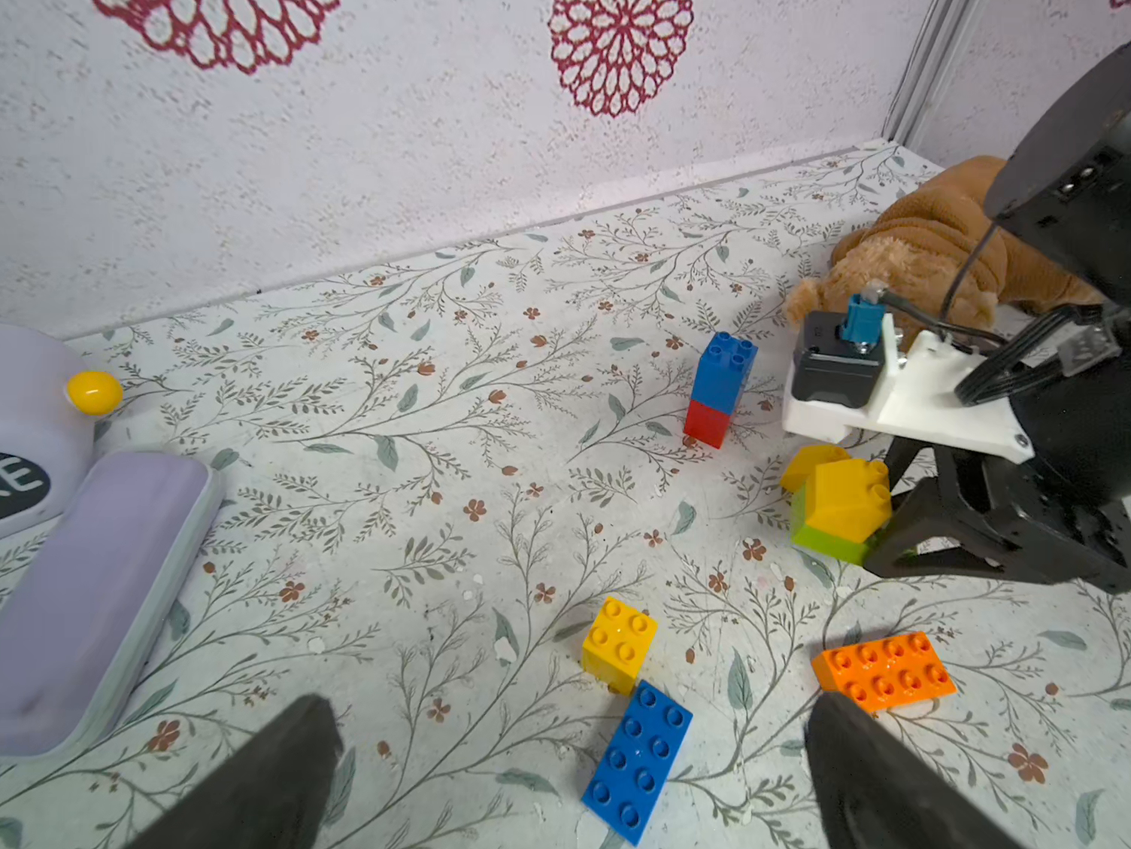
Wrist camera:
Question: Need the orange eight-stud brick near (883,674)'s length.
A: 5.4 in B: 2.7 in C: 1.4 in D: 10.6 in
Answer: B

Question: How far does the camera sit from the orange eight-stud brick near (883,674)?
A: 11.2 in B: 5.6 in
Answer: A

Question: From this vantage point, how far off is the flat blue eight-stud brick near (640,760)?
A: 5.2 in B: 10.1 in C: 19.3 in
Answer: B

Question: Say which is more distant from the camera: the yellow four-stud cube near (620,642) or the red-and-blue tower near (717,394).
A: the red-and-blue tower B: the yellow four-stud cube
Answer: A

